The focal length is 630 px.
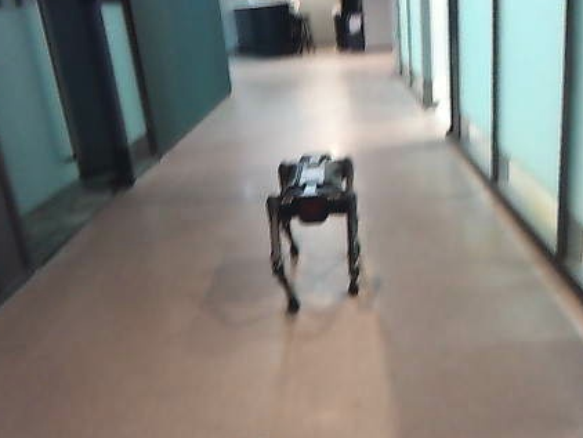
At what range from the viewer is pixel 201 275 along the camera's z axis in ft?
8.415

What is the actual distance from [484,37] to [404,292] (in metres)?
1.472

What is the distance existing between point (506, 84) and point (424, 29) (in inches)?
89.25

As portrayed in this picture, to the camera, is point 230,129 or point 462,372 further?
point 230,129

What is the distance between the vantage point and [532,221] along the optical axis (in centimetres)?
256.6

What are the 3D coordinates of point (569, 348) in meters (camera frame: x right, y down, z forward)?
(0.821, 0.383, 1.817)

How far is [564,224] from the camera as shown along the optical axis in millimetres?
2164

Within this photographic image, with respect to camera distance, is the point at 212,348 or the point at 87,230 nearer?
the point at 212,348

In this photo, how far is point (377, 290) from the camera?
2.282 metres

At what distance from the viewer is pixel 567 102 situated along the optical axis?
2.020 m

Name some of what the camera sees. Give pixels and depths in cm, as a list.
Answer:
- robot dog [317,195]: 203.3 cm

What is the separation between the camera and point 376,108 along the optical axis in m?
5.185

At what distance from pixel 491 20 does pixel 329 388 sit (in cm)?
195.9

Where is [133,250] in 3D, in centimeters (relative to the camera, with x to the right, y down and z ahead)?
(-71.8, 14.5, 289.6)

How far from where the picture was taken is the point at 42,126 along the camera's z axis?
2.920m

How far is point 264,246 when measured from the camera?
2769 mm

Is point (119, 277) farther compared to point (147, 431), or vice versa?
point (119, 277)

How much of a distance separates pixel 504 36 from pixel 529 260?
0.986 meters
